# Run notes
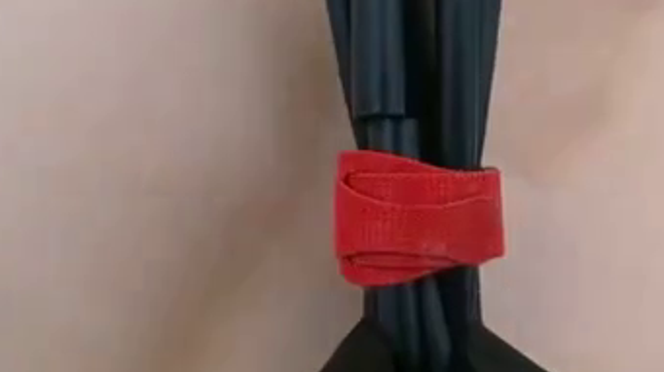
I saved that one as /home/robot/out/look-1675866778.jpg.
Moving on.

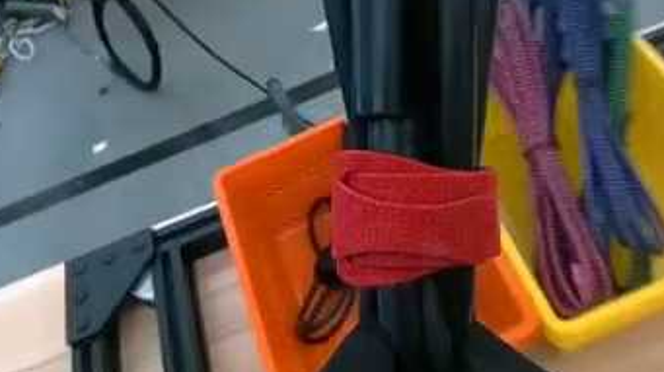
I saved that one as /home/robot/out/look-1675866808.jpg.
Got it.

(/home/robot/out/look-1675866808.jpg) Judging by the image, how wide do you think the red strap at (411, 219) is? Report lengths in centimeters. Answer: Approximately 1.7 cm.
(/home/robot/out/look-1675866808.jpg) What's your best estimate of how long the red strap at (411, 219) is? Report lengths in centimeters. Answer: Estimated 2.4 cm.
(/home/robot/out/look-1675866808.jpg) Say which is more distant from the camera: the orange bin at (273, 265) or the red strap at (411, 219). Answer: The orange bin lies farther out.
